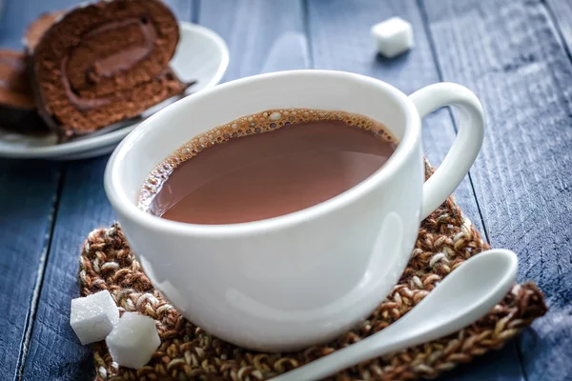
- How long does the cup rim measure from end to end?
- 9.5 cm
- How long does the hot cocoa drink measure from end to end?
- 9.0 cm
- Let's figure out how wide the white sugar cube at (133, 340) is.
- 1.5 cm
